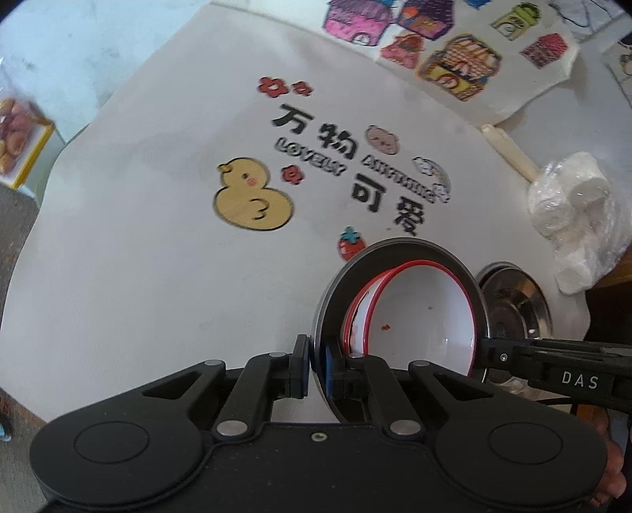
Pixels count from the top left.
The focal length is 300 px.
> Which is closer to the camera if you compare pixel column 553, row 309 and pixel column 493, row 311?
pixel column 493, row 311
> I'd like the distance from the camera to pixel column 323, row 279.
0.236 m
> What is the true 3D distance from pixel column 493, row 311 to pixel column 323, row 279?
0.192 m
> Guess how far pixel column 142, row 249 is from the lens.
0.192 m
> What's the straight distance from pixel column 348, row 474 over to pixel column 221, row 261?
0.189 m
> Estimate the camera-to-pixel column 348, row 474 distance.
0.046 m
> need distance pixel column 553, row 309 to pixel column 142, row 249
0.519 m
